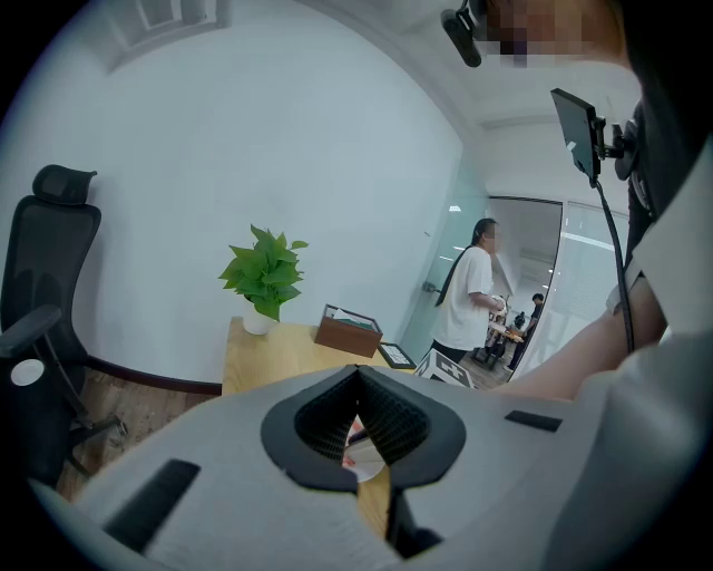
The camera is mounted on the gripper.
Prompt: What's the distance to point (259,236) from the camera position?
Response: About 0.308 metres from the camera.

Prompt: What's the distance to point (344,229) from the camera position?
Response: About 0.907 metres from the camera.

Prompt: What's the distance to point (491,373) from the camera position?
Response: About 2.392 metres from the camera.

Prompt: What's the distance to point (418,183) from the camera position?
Response: About 1.092 metres from the camera.

Prompt: What's the distance to point (313,225) from the camera position?
Response: About 0.811 metres from the camera.

